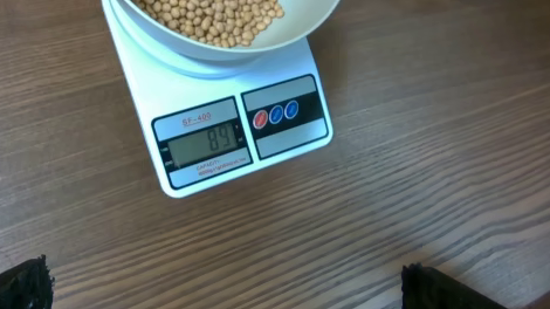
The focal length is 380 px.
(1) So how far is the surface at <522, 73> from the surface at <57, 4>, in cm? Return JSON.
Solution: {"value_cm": 47.3}
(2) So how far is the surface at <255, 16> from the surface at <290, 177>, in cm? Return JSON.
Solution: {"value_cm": 13.5}
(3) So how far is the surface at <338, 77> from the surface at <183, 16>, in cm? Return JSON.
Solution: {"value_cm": 16.5}
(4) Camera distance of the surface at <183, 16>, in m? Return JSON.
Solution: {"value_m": 0.245}
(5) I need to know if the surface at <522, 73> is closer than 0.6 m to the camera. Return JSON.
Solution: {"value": true}
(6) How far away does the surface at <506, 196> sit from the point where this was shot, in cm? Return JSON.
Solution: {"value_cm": 41.9}
